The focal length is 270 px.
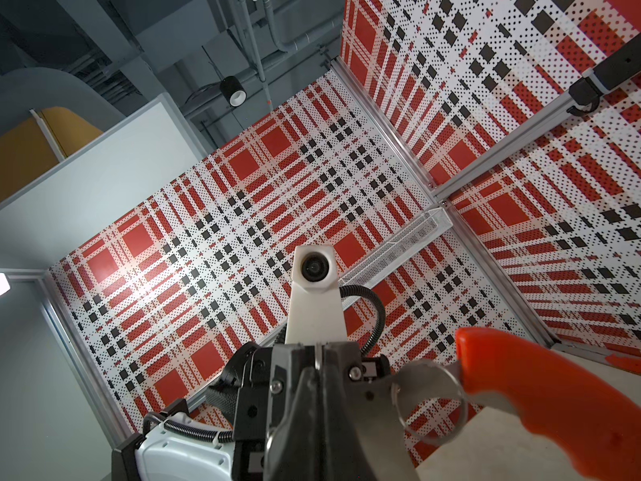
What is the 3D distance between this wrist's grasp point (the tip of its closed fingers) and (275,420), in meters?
0.076

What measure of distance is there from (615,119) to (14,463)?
1421mm

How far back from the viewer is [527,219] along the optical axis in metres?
0.573

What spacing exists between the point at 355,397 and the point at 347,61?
0.852 metres

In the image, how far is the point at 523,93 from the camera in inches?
16.89

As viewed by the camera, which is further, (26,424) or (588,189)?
(26,424)

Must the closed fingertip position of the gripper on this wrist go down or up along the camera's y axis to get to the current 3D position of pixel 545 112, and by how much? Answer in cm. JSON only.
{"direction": "up", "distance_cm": 22.0}

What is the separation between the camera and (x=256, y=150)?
804mm

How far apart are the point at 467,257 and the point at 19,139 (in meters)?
2.135

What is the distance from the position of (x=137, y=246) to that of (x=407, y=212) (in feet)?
2.577

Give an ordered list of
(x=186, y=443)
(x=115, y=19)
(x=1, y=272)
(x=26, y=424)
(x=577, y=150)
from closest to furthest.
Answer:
(x=186, y=443) → (x=577, y=150) → (x=1, y=272) → (x=26, y=424) → (x=115, y=19)

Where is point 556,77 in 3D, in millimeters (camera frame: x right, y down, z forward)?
(332, -216, 377)

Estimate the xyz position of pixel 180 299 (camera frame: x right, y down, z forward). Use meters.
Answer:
(-0.393, 0.153, 0.753)

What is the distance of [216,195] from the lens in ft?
2.584

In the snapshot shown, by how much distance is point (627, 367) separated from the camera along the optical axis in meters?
0.524

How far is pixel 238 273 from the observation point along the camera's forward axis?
764 mm

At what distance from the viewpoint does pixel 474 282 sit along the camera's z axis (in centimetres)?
76.3

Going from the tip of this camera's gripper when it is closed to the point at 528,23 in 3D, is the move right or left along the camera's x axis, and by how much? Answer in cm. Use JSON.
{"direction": "right", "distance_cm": 28.7}

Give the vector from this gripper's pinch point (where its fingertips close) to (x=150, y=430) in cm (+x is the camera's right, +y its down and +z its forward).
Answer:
(-24.7, 21.1, 30.1)

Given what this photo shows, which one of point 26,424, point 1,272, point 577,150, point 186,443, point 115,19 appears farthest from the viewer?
point 115,19

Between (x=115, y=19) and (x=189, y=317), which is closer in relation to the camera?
(x=189, y=317)

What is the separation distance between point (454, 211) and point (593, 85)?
45.5 centimetres

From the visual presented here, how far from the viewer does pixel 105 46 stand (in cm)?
158.3

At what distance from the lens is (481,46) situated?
43.9cm

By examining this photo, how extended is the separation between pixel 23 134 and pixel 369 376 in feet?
6.777

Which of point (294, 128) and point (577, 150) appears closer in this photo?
point (577, 150)

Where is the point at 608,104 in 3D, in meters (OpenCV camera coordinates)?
(0.375, -0.167, 0.349)
